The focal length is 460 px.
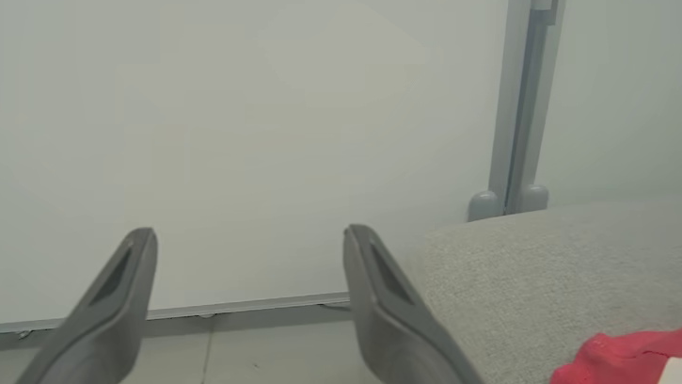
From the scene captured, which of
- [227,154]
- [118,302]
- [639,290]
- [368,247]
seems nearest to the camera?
[118,302]

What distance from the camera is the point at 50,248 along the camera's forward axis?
2.135ft

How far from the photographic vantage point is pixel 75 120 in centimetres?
57.7

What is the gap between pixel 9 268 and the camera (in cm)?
65.3

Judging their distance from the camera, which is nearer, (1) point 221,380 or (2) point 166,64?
(2) point 166,64

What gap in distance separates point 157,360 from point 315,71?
541mm

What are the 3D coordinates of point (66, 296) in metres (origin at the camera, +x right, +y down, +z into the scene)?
(-0.453, 0.174, 0.691)

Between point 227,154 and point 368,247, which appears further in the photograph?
point 227,154

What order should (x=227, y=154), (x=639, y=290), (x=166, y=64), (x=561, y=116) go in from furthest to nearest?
(x=561, y=116)
(x=227, y=154)
(x=166, y=64)
(x=639, y=290)

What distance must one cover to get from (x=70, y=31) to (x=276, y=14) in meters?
0.262

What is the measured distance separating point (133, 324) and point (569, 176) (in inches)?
30.54

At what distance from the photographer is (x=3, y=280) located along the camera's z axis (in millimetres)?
661

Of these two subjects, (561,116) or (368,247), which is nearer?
(368,247)

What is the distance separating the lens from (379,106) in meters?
0.655

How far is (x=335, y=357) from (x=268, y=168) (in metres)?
0.330

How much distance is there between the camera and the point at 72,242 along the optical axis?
2.145 feet

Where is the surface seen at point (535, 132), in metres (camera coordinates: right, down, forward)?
(0.267, -0.084, 0.716)

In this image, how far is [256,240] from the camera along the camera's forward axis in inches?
28.00

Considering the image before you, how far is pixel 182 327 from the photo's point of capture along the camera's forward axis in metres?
0.813

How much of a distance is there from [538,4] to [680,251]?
387 millimetres

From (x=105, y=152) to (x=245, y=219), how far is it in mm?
228

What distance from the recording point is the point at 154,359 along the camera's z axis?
0.741m

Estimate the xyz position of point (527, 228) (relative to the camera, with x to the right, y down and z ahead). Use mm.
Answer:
(154, 31, 429)
